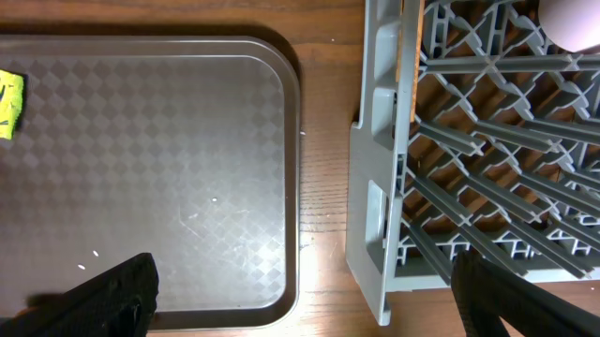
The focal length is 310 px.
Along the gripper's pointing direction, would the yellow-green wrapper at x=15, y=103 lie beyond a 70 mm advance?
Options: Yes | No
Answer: Yes
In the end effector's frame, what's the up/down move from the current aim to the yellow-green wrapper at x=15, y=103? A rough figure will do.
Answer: up 14 mm
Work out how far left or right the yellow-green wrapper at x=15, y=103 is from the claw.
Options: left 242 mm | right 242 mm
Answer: left 242 mm
